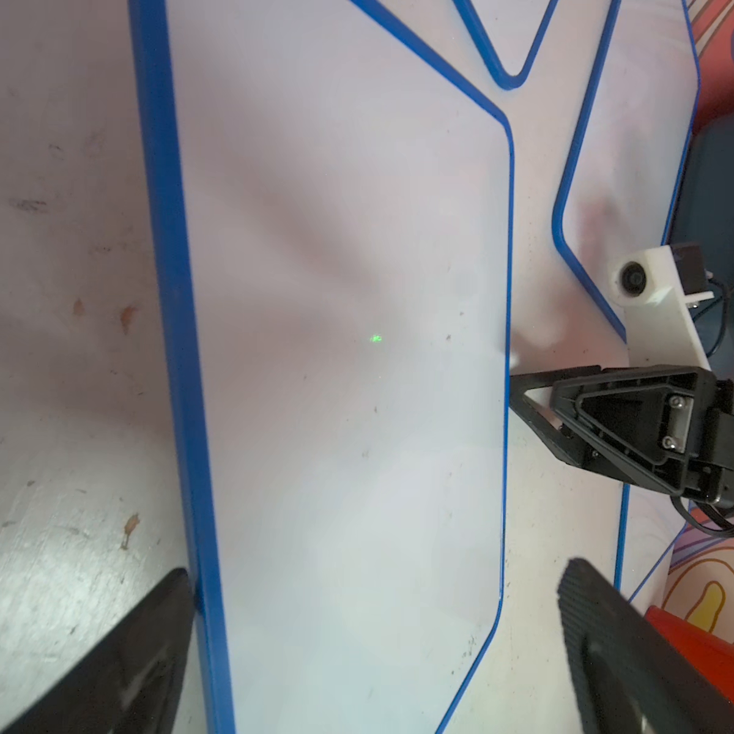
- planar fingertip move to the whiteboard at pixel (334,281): 1.2 centimetres to the left and 3.9 centimetres up
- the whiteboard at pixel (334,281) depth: 17.1 centimetres
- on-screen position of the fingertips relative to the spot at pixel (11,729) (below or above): above
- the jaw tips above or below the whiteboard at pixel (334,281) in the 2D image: below
